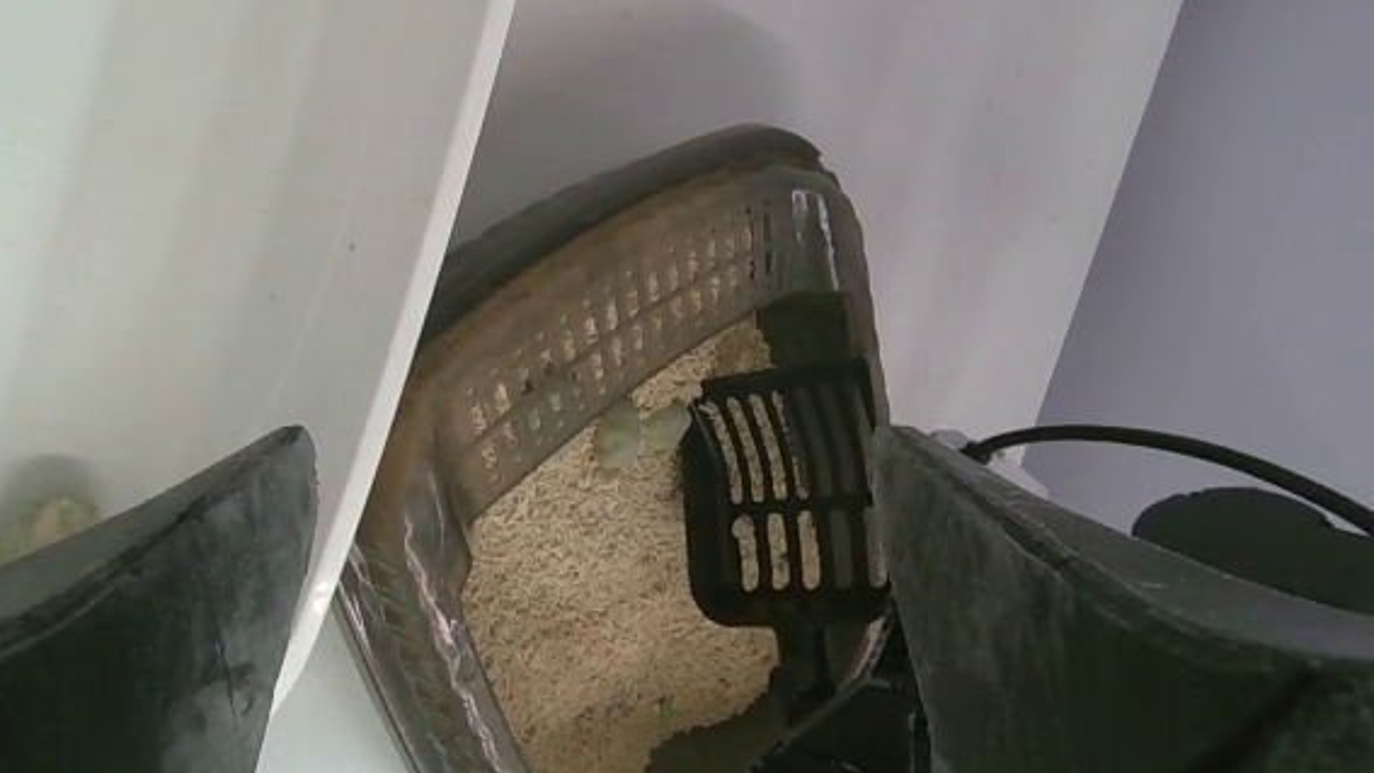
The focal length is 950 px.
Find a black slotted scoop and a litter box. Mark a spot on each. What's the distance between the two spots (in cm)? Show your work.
Black slotted scoop: pixel (779, 497), depth ≈ 43.0 cm
Litter box: pixel (725, 231), depth ≈ 35.0 cm
Offset in the image plane ≈ 11.8 cm
Depth offset = 43.0 - 35.0 = 8.0 cm
Total distance = sqrt(offset in the image plane^2 + depth offset^2) = sqrt(11.8^2 + 8.0^2) = 14.3 cm
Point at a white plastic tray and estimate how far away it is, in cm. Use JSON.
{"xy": [170, 3], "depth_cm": 27.0}
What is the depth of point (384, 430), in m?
0.267
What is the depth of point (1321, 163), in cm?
72.5
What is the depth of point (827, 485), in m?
0.420
